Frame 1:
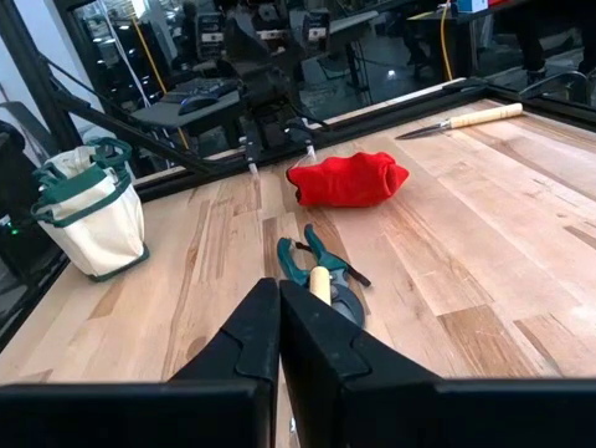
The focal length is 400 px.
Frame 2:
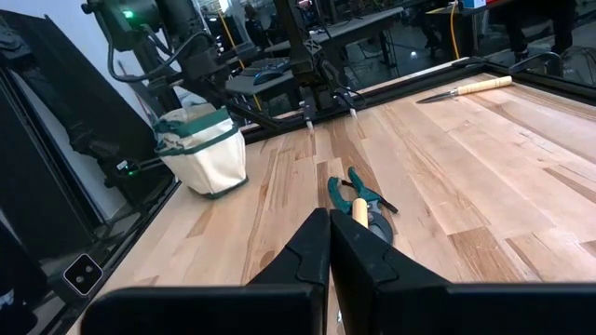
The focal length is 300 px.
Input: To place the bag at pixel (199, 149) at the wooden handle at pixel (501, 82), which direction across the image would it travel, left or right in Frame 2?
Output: right
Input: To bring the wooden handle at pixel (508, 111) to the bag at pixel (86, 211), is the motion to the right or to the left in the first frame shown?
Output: left
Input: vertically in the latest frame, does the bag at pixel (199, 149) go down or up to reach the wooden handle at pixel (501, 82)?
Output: up
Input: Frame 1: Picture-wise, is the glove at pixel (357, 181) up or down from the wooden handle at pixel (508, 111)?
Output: down
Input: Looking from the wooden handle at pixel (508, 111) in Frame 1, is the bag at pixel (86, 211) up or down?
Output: down
